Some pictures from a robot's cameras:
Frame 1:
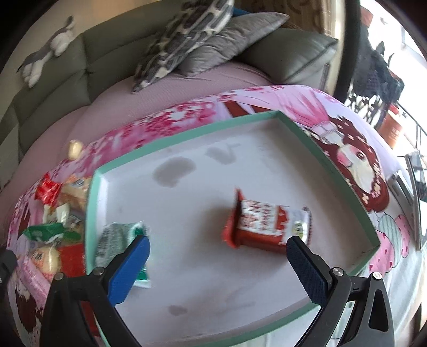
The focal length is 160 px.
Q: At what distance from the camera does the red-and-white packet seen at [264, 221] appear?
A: 13.5cm
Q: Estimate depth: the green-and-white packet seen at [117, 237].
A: 13.5cm
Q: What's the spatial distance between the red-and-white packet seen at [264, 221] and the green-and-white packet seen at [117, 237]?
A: 14.0cm
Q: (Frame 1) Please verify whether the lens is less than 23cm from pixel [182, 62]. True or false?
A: false
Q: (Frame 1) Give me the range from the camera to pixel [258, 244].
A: 13.2cm
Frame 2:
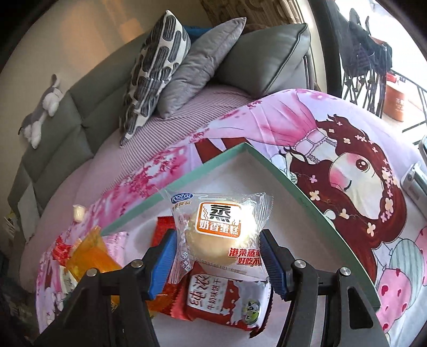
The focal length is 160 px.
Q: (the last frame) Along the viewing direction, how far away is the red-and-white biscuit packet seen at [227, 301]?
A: 10.3cm
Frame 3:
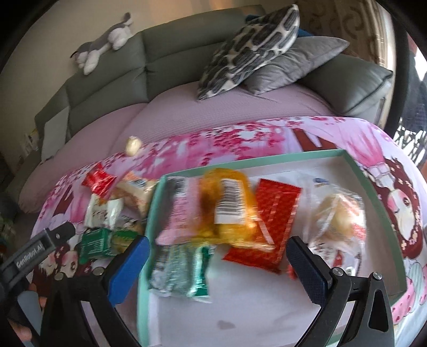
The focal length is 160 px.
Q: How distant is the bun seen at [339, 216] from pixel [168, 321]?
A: 20.4cm
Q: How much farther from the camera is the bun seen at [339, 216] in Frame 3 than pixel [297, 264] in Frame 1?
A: 3.5cm
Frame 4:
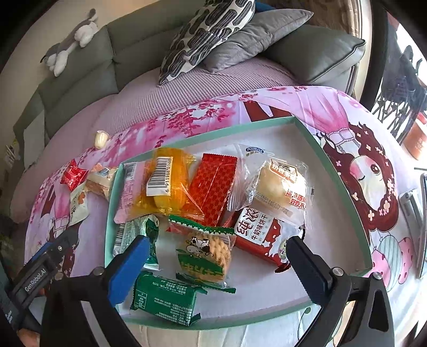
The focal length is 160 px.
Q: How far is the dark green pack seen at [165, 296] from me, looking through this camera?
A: 12.9cm
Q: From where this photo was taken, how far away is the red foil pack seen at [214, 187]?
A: 19.7cm
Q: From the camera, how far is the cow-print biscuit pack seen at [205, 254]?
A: 12.8cm
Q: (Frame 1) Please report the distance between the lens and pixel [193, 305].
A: 12.2cm
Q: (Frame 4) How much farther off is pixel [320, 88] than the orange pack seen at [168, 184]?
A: 14.0cm
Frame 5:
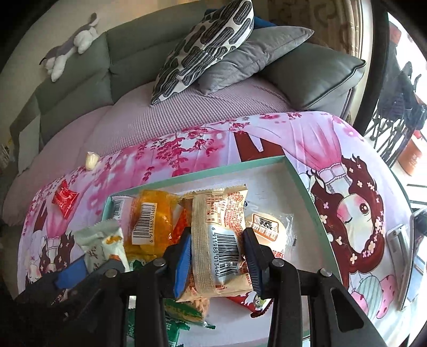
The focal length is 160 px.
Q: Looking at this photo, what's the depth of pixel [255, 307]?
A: 12.7cm
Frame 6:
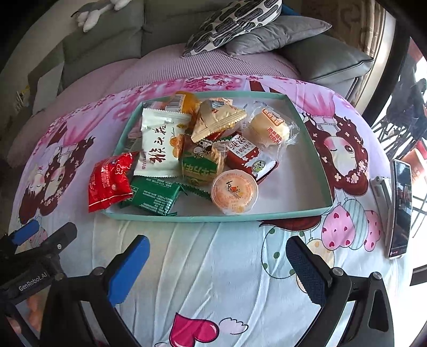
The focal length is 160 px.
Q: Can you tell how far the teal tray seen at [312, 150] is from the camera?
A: 20.4cm
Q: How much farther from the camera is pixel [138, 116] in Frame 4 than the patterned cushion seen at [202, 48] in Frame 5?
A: 7.0cm
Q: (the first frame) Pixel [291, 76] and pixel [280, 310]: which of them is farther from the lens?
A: pixel [291, 76]
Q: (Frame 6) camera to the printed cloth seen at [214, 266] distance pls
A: 16.3cm
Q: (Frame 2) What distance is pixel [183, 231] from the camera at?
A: 11.6cm
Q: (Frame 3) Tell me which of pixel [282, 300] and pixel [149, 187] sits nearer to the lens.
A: pixel [282, 300]
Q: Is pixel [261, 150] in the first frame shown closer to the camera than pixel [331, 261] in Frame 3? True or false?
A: false
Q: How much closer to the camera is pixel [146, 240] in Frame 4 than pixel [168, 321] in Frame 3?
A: 3.0cm
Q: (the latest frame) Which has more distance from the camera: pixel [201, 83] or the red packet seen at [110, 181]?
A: pixel [201, 83]
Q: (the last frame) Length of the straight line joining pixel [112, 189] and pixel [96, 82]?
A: 79.2cm
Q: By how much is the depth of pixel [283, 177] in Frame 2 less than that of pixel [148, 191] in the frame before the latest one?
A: 4.0cm
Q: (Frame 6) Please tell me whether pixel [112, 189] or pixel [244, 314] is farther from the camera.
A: pixel [112, 189]
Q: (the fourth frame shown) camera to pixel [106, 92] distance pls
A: 68.7cm
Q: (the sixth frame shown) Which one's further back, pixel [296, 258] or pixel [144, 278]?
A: pixel [144, 278]
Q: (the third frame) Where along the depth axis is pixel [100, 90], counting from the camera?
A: 73.8cm
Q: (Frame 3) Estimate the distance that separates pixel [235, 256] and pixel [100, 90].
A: 122.0cm
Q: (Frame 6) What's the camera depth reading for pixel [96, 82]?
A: 51.7cm
